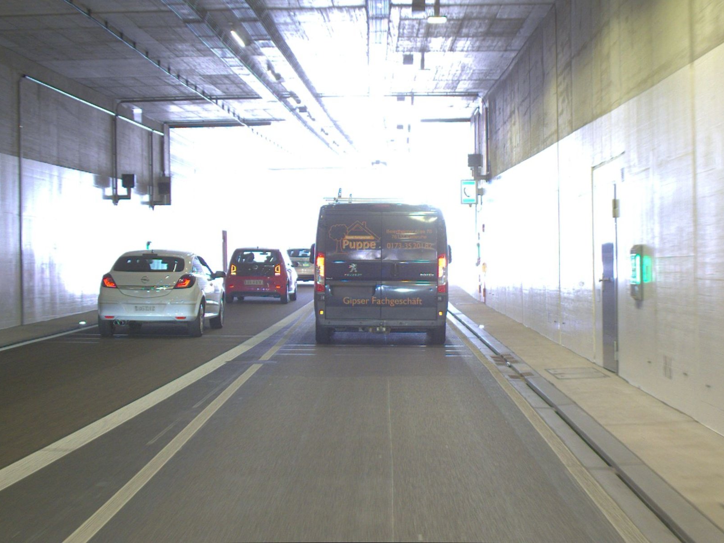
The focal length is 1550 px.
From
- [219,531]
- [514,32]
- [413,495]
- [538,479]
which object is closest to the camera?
[219,531]

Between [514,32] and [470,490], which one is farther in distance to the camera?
[514,32]

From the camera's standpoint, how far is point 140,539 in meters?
8.41

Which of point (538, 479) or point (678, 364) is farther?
point (678, 364)

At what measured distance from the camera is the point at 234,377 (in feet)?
59.3

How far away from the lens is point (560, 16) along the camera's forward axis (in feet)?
79.1

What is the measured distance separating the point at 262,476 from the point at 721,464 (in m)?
3.23

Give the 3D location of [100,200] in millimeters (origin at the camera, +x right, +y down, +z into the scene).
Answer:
(-5658, -1538, 33546)

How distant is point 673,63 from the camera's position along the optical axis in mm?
14623

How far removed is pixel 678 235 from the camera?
47.7ft

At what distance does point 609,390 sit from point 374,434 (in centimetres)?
413

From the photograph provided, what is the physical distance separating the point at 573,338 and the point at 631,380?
19.6 ft

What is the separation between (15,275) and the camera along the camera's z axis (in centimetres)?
2652

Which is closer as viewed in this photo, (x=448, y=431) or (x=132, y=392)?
(x=448, y=431)

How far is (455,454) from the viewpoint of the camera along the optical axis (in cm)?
1179

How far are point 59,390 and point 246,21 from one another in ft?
30.8

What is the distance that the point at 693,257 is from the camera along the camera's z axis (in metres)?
13.8

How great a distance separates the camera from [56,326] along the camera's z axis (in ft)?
90.4

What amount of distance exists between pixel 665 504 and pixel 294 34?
57.5ft

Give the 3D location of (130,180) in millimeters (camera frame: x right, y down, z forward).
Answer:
(-5503, -2154, 36886)

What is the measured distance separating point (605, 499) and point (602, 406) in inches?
203

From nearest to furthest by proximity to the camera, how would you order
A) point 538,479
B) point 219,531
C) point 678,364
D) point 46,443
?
point 219,531 < point 538,479 < point 46,443 < point 678,364

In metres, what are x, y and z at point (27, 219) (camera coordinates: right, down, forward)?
(-5.91, -0.91, 27.37)
